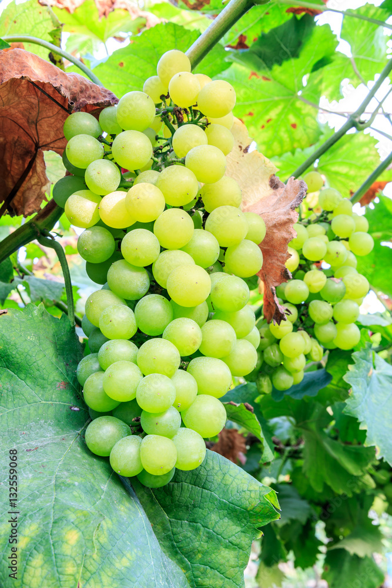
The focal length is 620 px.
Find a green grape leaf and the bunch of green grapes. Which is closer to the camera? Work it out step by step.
Green grape leaf: pixel (148, 56), depth ≈ 36.4 cm
Bunch of green grapes: pixel (162, 268), depth ≈ 23.6 cm
Depths: 23.6 < 36.4
Answer: bunch of green grapes
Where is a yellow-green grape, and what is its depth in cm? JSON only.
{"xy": [188, 285], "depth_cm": 22.5}
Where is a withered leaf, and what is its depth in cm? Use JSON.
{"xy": [268, 209], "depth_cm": 28.9}
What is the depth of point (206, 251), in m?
0.243
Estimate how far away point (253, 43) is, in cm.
43.3
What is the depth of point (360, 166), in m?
0.499
